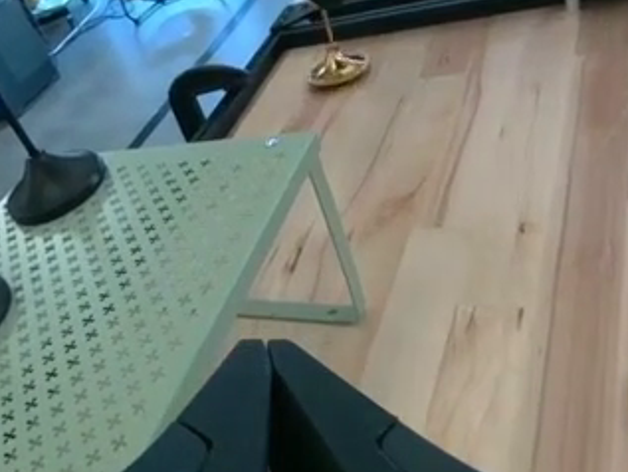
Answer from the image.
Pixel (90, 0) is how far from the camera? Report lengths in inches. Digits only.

174.3

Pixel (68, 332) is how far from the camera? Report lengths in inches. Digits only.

12.0

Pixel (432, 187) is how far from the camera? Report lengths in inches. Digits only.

21.2

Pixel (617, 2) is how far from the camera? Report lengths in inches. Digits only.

26.6

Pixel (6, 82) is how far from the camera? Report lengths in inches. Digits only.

131.9

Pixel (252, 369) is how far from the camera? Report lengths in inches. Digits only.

3.6

